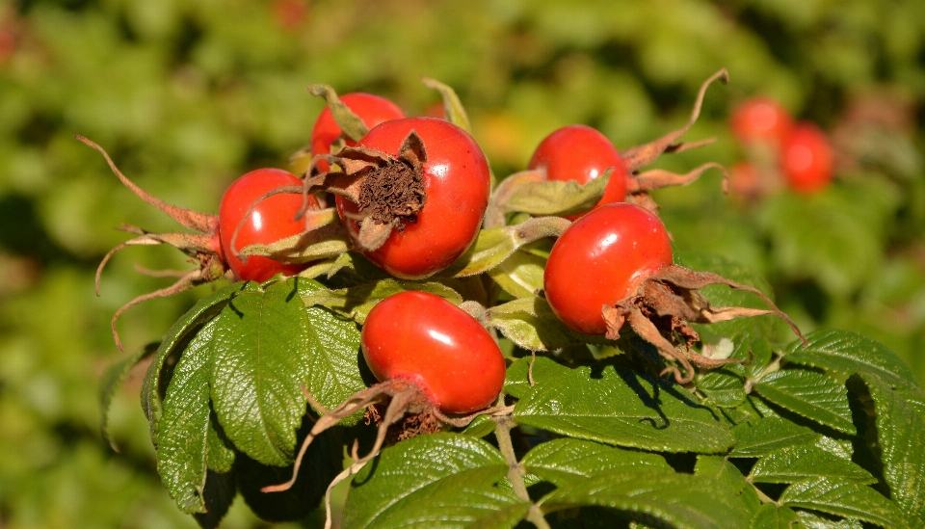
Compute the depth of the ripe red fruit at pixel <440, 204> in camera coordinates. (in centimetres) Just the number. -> 16.5
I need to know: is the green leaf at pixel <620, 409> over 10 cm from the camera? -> yes
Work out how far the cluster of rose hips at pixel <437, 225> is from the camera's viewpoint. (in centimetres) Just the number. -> 16.5
